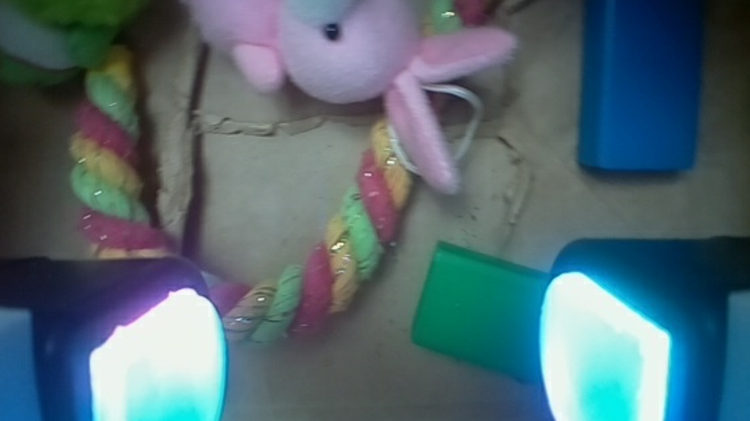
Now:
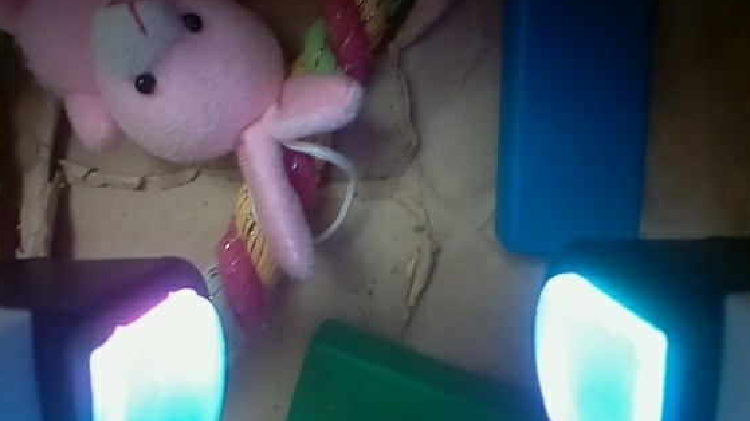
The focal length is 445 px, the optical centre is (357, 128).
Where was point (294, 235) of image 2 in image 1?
[446, 158]
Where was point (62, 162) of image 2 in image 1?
[196, 113]
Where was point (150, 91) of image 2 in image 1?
[336, 38]
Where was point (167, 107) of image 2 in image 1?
[348, 52]
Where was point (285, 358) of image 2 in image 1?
[402, 274]
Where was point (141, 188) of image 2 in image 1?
[271, 134]
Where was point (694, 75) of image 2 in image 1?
[729, 38]
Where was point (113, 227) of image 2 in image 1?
[247, 168]
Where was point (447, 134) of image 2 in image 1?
[540, 84]
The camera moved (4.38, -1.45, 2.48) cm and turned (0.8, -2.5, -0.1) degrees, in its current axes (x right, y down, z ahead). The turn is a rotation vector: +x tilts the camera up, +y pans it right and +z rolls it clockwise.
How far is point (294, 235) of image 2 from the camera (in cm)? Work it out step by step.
Match in image 1: (446, 158)
Lens distortion: small
With the camera's turn undone = (446, 158) rotated by (-0.8, 2.5, 0.1) degrees = (466, 165)
Disparity in x = 466 - 294 = 172 px
Pixels from centre = 466 - 357 = 109 px
Depth = (focal length * move right - pixels from centre * move ahead) / disparity = (445 * 4.38 - 109 * 2.48) / 172 = (1949.1 - 270.32) / 172 = 1678.78 / 172 = 9.8 cm
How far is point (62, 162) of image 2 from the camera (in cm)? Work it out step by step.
Match in image 1: (196, 113)
Lens distortion: too large to triangulate
Depth by eye ~ 13.6 cm
